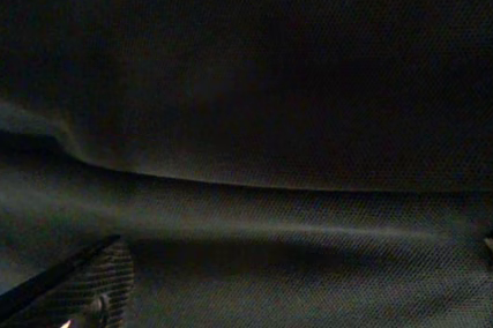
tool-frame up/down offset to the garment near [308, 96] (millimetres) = 37 up
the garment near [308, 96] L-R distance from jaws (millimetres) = 2 right
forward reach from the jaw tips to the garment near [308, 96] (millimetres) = 18
